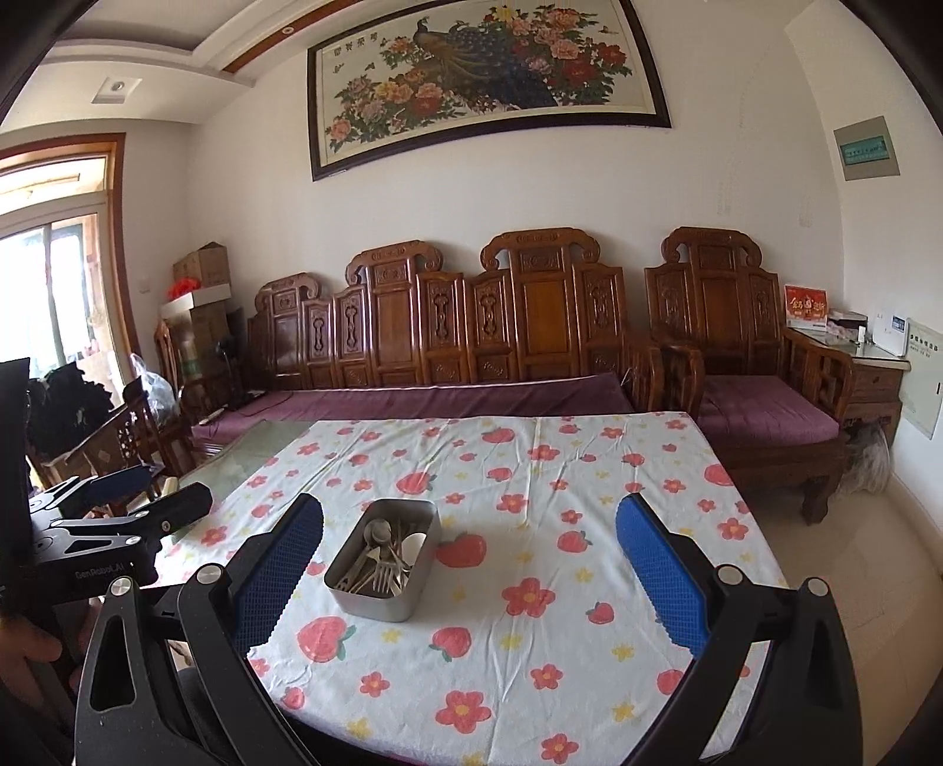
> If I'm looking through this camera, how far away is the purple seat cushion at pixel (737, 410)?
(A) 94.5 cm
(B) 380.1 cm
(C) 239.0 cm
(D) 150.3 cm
(A)
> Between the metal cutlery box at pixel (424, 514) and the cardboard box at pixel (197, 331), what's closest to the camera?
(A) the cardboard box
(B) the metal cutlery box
(B)
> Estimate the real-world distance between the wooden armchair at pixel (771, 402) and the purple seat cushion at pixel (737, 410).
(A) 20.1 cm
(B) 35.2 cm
(A)
